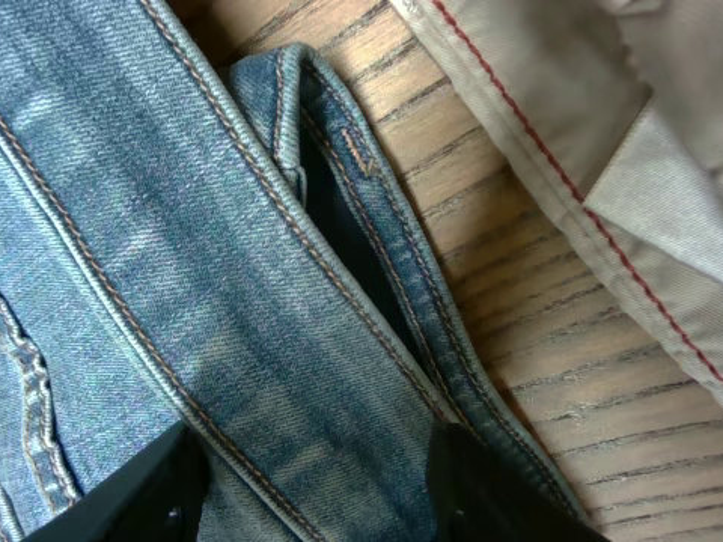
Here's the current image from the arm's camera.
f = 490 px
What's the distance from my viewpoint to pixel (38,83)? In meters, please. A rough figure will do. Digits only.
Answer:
0.08
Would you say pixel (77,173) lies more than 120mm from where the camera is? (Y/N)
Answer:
N
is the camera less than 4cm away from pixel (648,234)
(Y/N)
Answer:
N
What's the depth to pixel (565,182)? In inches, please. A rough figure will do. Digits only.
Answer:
4
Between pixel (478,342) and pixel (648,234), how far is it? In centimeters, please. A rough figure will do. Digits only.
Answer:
4
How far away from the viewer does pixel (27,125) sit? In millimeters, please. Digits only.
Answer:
82
